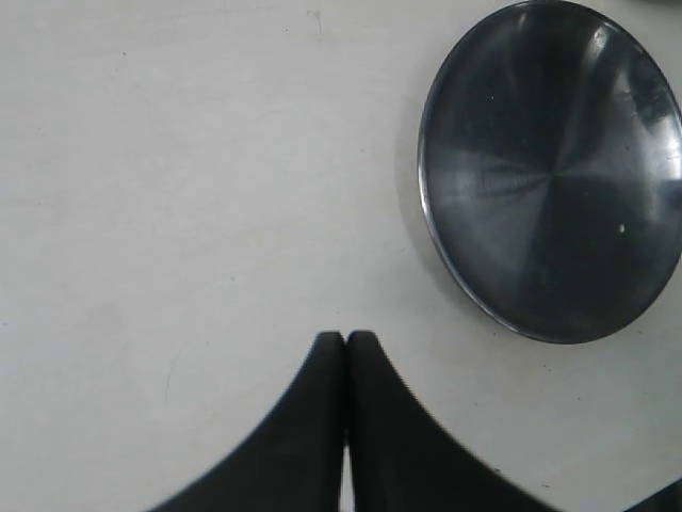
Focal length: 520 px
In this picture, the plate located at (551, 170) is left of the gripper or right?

Right!

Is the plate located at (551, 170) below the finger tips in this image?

No.

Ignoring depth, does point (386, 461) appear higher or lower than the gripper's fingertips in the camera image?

Point (386, 461) is lower in the camera image.

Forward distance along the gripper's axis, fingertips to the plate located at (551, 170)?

That'd be 22 cm.

